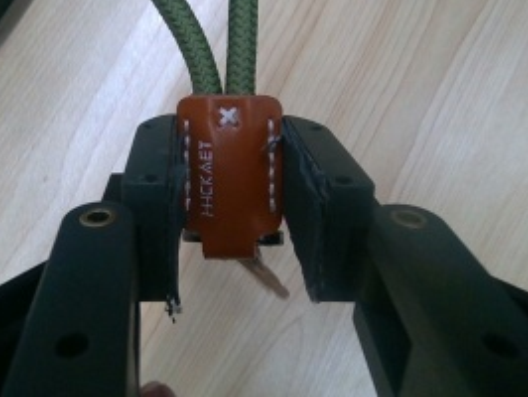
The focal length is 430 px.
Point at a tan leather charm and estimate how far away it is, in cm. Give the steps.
Location: (229, 124)
Endpoints: (229, 96), (229, 257)
Apparent span = 257 − 96 = 161 px
Actual span ≈ 3.7 cm
Depth = focal length × actual span ÷ apparent span = 430 × 3.7 ÷ 161 = 9.9 cm
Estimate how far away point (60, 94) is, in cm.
19.7
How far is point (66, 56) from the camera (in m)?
0.199
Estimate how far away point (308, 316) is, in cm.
19.3
